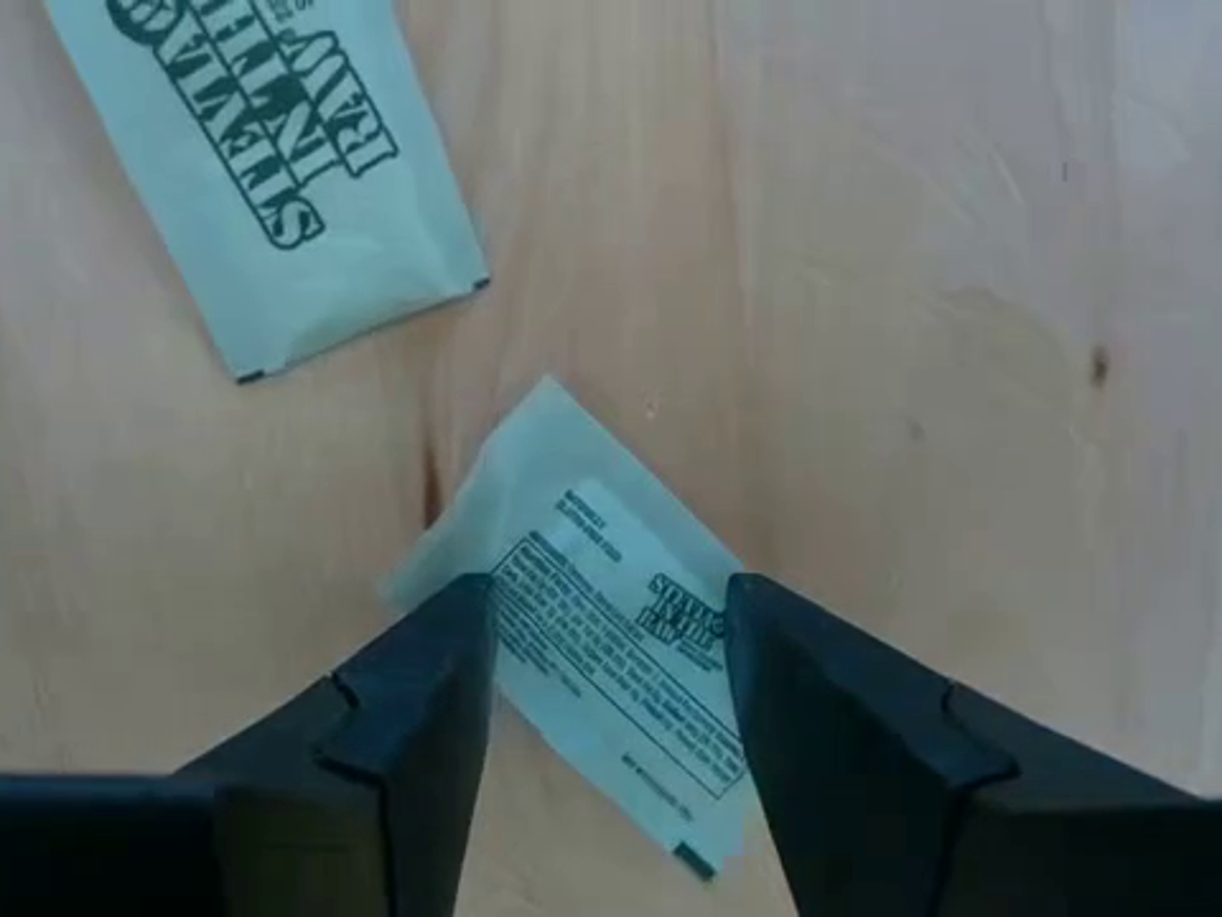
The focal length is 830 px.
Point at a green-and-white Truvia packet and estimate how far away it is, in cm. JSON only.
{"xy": [258, 100], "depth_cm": 8.3}
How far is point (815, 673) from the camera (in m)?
0.077
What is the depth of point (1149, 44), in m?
0.086
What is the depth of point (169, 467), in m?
0.092
